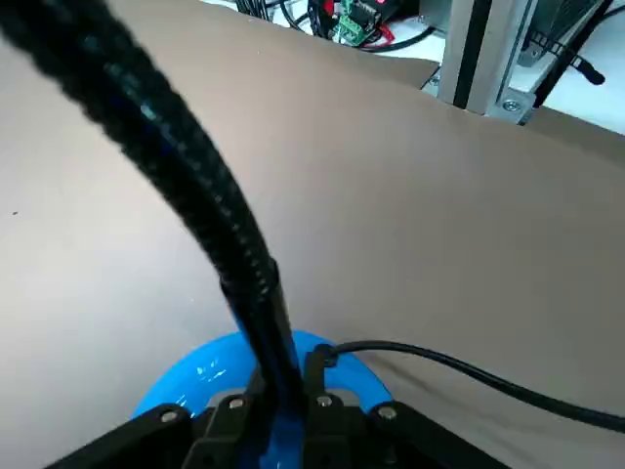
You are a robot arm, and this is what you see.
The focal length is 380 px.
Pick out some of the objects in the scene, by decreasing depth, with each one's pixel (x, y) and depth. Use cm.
green circuit board: [350, 32], 34.2 cm
blue plate: [227, 362], 17.7 cm

